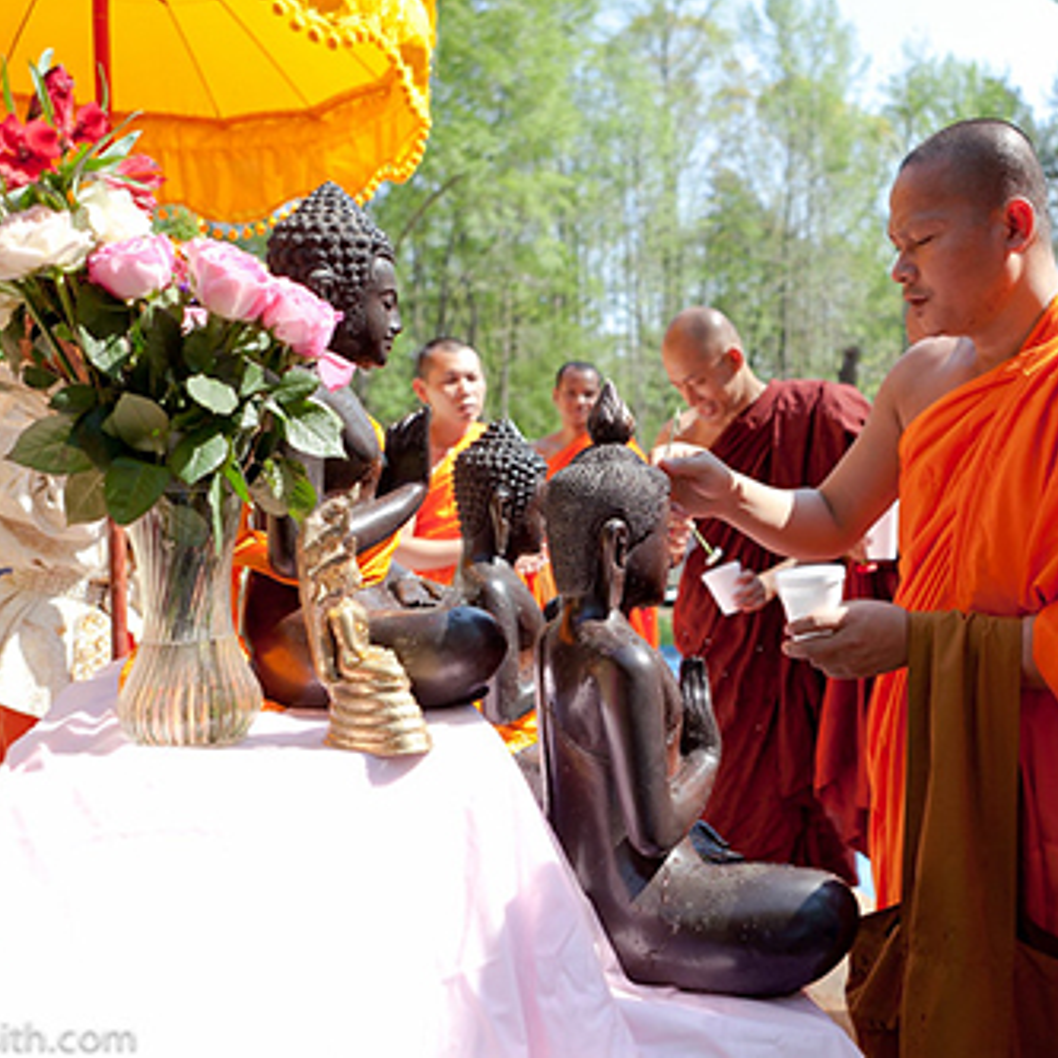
Relative to the small golden statue @ (351, 649), how far back does the shaved head monk @ (757, 624) sit (centimetres)? Use a full sentence.

Behind the small golden statue @ (351, 649), at a greater camera distance, sits the shaved head monk @ (757, 624), by 155 cm.

I'd like the distance from the camera to the seated buddha statue @ (656, 760). (Unit: centimetres) Use a full sentence.

Seen from the camera, the seated buddha statue @ (656, 760) lies at a depth of 144 cm.

Estimate the depth separation of pixel (227, 90) relative to pixel (217, 341). (Unit: centimetres) Use a full sentence.

Along the optical axis, pixel (227, 90) is offset behind pixel (217, 341) by 120 cm.

checking depth order, pixel (7, 624) or the glass vase nearer the camera? Use a full sentence.

Comparing pixel (7, 624) and the glass vase, the smaller distance from the camera belongs to the glass vase.

